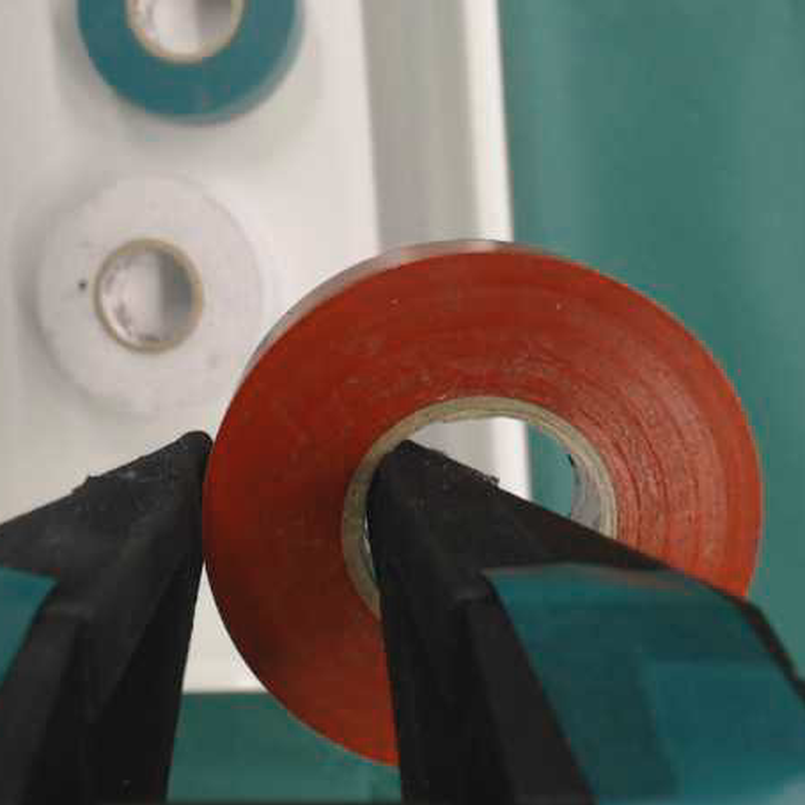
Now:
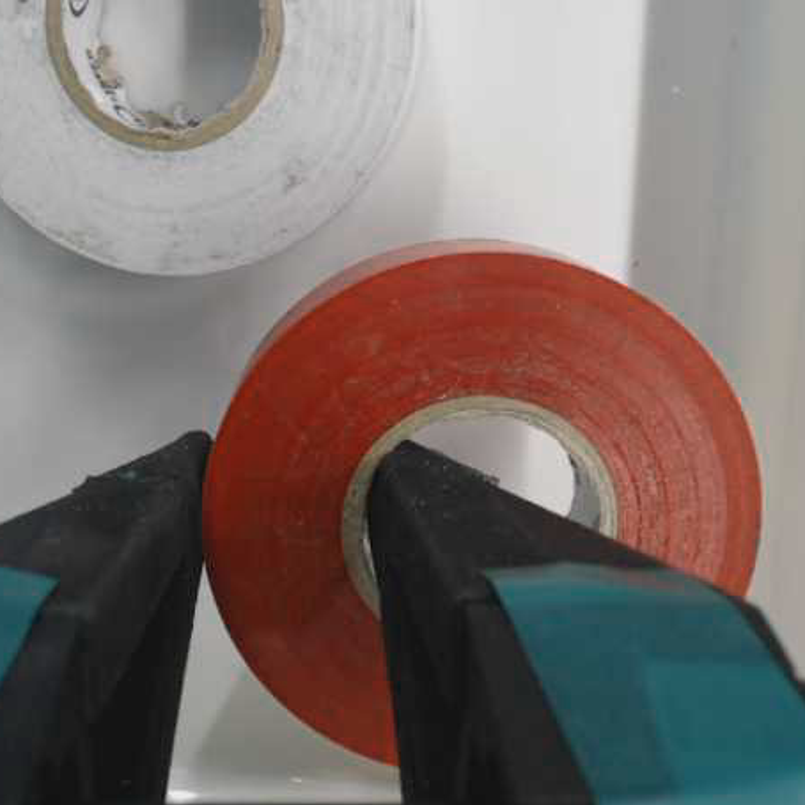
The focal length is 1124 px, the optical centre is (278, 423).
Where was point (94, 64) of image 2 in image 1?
[117, 314]
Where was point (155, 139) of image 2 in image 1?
[148, 348]
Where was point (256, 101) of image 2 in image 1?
[193, 330]
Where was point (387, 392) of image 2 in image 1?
moved
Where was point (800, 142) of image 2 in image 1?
hidden
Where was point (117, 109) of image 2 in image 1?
[129, 334]
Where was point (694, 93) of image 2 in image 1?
hidden
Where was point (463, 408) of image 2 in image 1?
moved
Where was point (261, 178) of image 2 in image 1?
[198, 365]
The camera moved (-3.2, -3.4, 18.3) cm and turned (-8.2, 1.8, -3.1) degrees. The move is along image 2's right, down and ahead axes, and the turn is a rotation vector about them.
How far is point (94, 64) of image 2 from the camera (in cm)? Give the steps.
Match in image 1: (117, 314)
Lens distortion: small
Without the rotation = (117, 314) rotated by (8.2, -1.8, 3.1) degrees = (87, 137)
Parallax in y = 137 - 64 = 73 px
Pixels from centre = 137 - 423 = -286 px
Depth = (focal length * move down - pixels from centre * move ahead) / parallax = (1124 * (-3.4) - (-286) * 18.3) / 73 = (-3821.6 - (-5233.8)) / 73 = 1412.2 / 73 = 19.3 cm
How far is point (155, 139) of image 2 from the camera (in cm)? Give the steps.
Match in image 1: (148, 348)
Lens distortion: small
Without the rotation = (148, 348) rotated by (8.2, -1.8, 3.1) degrees = (118, 175)
Parallax in x = 118 - 155 = -37 px
Pixels from centre = 118 - 278 = -160 px
Depth = (focal length * move right - pixels from centre * move ahead) / parallax = (1124 * (-3.2) - (-160) * 18.3) / (-37) = (-3596.8 - (-2928)) / (-37) = -668.8 / (-37) = 18.1 cm
